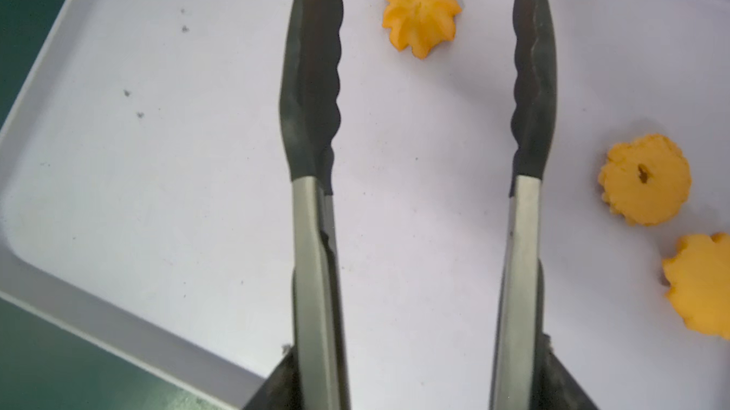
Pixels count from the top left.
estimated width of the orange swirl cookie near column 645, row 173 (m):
0.045
